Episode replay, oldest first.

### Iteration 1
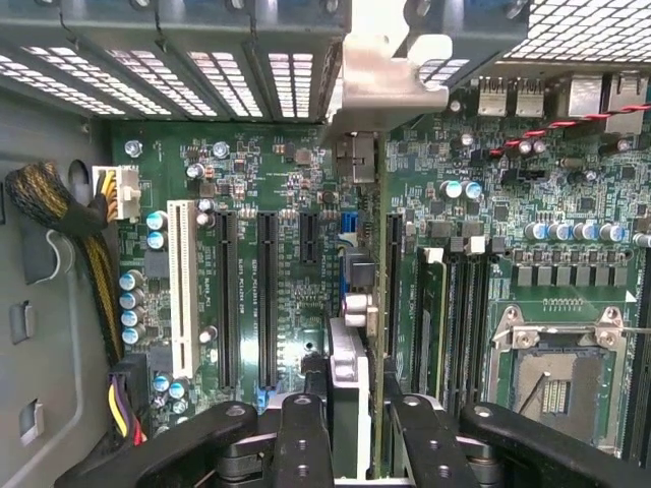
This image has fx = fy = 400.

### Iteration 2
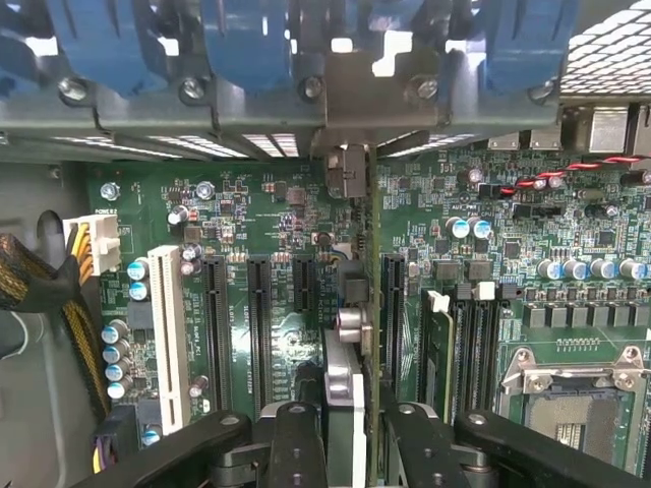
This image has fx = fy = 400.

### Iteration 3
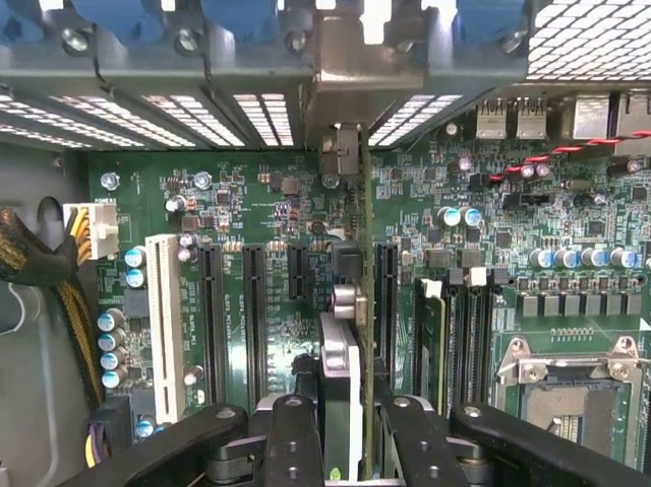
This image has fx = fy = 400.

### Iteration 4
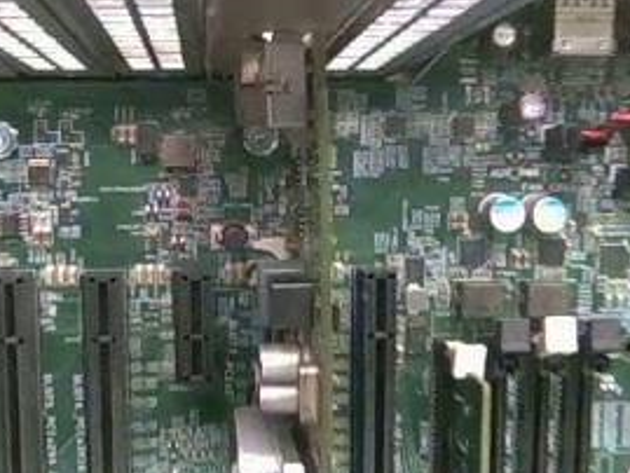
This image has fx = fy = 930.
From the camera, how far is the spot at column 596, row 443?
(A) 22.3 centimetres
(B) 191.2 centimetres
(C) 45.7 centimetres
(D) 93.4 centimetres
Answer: (A) 22.3 centimetres
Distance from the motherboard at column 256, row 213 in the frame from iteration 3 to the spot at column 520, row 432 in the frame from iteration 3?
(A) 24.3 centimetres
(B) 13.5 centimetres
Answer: (B) 13.5 centimetres
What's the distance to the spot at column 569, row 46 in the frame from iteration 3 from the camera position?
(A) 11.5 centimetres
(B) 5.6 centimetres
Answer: (A) 11.5 centimetres
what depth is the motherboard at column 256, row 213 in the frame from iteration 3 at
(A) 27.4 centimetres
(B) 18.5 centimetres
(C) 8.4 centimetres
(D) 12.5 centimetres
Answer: (B) 18.5 centimetres
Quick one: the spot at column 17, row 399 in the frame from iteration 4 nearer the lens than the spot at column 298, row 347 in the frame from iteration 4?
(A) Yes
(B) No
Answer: (B) No
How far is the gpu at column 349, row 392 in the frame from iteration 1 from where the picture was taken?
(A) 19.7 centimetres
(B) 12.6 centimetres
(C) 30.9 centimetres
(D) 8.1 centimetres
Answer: (B) 12.6 centimetres
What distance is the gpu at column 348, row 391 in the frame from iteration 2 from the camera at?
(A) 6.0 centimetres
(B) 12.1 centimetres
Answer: (B) 12.1 centimetres
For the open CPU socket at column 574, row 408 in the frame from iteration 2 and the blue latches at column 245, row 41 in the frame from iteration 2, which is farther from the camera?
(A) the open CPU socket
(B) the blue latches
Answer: (A) the open CPU socket
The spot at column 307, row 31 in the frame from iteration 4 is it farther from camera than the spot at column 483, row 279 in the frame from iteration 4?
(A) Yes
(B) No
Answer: (B) No
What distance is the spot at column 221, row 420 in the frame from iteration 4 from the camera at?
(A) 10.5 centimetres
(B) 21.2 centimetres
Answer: (B) 21.2 centimetres
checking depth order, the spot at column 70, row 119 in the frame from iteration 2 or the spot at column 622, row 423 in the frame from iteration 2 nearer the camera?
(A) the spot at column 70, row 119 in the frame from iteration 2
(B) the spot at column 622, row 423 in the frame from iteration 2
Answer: (A) the spot at column 70, row 119 in the frame from iteration 2
